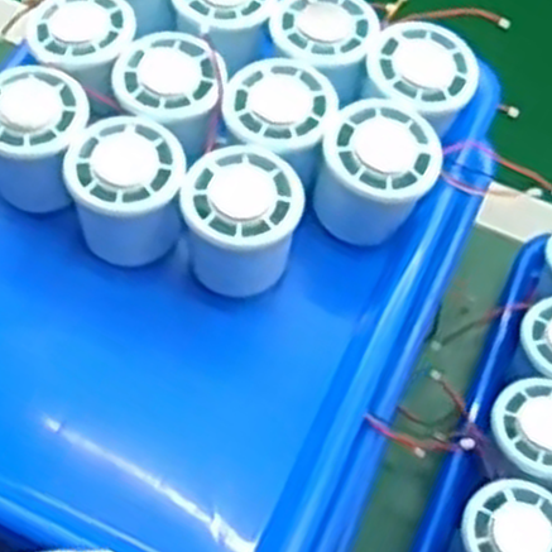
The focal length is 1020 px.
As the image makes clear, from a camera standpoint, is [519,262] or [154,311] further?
[519,262]

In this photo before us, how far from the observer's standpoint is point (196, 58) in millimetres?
520

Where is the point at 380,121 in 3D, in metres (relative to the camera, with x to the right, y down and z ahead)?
(0.052, -0.076, 0.500)

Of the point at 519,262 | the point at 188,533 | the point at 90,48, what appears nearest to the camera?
the point at 188,533

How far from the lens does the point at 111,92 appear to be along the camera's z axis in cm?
50.9

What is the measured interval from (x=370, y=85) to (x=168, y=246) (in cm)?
13.3

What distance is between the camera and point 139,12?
53.9 cm

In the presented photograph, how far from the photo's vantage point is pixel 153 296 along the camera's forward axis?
0.524 m

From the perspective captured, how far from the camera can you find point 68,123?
497 millimetres

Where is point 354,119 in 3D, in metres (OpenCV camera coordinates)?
(0.039, -0.077, 0.500)

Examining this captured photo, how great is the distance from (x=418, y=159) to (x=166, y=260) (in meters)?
0.140

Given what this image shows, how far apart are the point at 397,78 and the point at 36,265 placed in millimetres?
209

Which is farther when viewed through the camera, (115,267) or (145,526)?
(115,267)

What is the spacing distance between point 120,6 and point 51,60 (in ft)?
0.162

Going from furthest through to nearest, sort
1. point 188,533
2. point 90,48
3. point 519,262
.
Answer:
1. point 519,262
2. point 90,48
3. point 188,533

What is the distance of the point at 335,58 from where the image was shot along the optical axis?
52.4 centimetres

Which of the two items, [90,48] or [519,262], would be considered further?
[519,262]

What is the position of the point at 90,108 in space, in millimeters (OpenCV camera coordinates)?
(-93, -84, 503)

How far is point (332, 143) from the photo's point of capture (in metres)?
0.494

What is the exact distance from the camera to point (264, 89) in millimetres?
511

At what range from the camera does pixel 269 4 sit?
544 mm

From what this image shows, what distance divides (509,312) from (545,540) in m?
0.146

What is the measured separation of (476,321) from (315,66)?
21.3 centimetres
